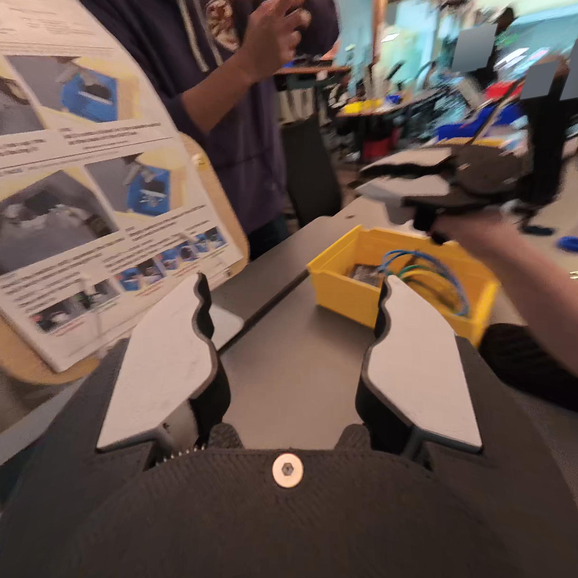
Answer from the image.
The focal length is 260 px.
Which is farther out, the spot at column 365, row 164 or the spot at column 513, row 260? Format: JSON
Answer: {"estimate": "spot at column 365, row 164"}
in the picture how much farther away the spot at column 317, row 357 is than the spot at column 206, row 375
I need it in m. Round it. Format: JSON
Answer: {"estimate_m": 0.37}
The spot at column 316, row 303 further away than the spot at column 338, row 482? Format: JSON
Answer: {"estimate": true}
